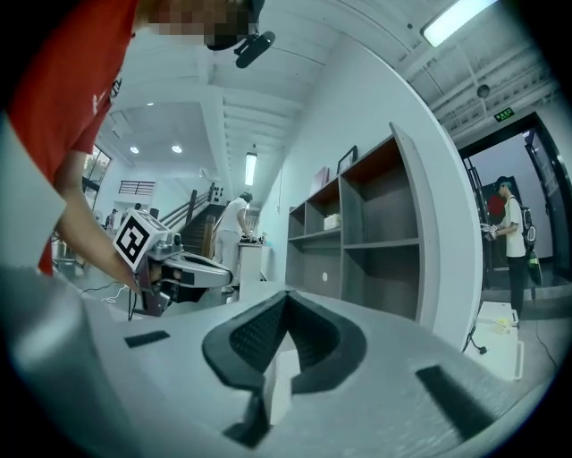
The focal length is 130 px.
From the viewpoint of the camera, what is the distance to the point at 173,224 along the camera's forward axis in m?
3.388

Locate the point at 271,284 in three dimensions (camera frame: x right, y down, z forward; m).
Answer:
(-0.121, 0.435, 0.953)

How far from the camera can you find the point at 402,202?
13.80 inches

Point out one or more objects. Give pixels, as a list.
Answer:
- case (280, 386)

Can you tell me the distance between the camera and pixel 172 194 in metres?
3.292

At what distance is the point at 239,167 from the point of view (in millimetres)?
3130

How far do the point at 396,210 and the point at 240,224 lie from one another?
1.807 meters

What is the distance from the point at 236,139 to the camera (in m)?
2.252

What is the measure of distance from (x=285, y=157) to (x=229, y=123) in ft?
3.857

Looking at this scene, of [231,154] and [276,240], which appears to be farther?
[231,154]

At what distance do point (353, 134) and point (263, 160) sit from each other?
264.4 cm

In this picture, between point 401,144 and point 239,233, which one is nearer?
point 401,144

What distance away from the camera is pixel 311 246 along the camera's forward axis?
3.000ft

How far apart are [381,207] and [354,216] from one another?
10.5 cm

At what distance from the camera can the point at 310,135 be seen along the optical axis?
1.157 metres

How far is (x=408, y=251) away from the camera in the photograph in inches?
12.51

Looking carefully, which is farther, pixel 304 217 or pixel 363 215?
pixel 304 217

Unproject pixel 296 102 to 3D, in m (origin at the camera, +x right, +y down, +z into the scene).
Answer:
(0.111, -1.559, 1.352)
